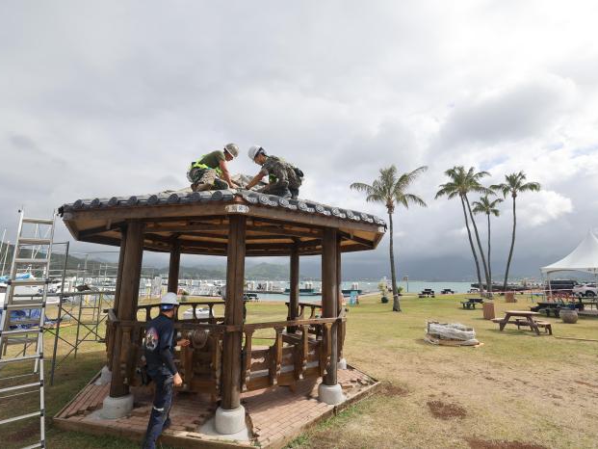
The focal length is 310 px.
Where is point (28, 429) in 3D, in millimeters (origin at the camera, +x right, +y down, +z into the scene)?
(-4628, 3499, 5208)

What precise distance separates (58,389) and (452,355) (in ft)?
38.1

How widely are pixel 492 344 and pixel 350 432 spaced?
998 centimetres

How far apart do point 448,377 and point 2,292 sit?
4214 centimetres

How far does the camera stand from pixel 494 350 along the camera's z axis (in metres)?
11.5

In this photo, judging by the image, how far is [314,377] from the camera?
21.3 feet

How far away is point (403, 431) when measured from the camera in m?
5.38

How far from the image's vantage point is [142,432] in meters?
4.87

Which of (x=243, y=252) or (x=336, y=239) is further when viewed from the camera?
(x=336, y=239)

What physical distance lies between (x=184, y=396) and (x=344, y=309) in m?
3.91

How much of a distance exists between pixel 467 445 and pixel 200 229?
578cm

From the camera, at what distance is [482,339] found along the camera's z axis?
43.9ft

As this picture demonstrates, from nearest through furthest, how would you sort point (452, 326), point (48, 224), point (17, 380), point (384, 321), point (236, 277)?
1. point (236, 277)
2. point (48, 224)
3. point (17, 380)
4. point (452, 326)
5. point (384, 321)

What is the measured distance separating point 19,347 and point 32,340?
7.13 meters

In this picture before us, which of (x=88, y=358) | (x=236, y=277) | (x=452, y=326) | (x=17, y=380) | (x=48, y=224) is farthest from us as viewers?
(x=452, y=326)

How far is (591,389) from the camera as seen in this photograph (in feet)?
24.2

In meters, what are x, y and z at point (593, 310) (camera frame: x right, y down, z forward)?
(20.68, 6.07, 21.60)

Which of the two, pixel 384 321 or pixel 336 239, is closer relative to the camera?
pixel 336 239

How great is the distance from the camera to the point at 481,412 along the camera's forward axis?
613 cm

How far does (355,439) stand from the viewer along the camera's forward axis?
5052 millimetres

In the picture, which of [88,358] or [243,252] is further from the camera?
[88,358]

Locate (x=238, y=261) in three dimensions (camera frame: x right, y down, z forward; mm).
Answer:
(-1038, 634, 5202)

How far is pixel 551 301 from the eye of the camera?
26.7 meters
